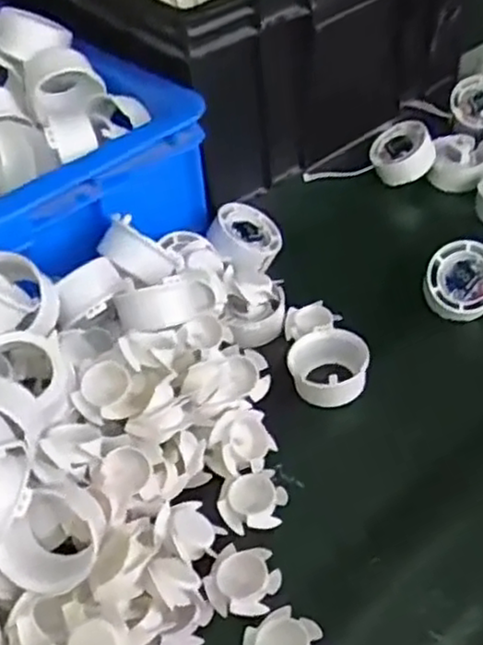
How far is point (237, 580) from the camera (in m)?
0.372
